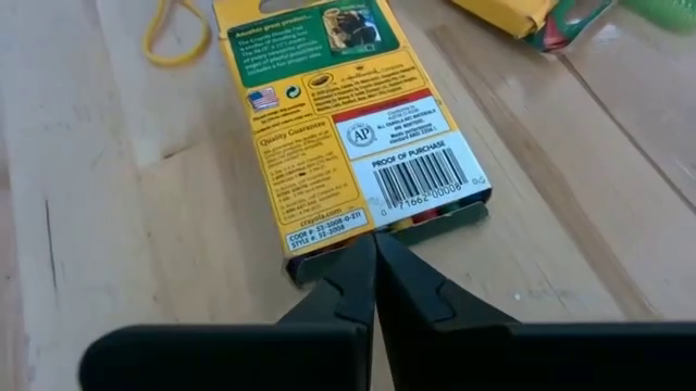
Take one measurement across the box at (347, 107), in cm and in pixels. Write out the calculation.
Physical size ≈ 6.8 cm
Opposite edges: (254, 140), (430, 79)
Apparent size = sqrt((430 - 254)^2 + (140 - 79)^2) = 186 px
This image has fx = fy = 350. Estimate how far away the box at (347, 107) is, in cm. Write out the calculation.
Depth = focal length * physical size / apparent size = 350 * 6.8 / 186 = 12.8 cm
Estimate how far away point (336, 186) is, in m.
0.12
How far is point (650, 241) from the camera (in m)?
0.12
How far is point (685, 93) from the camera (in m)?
0.14
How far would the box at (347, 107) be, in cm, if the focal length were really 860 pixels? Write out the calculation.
Depth = focal length * physical size / apparent size = 860 * 6.8 / 186 = 31.4 cm
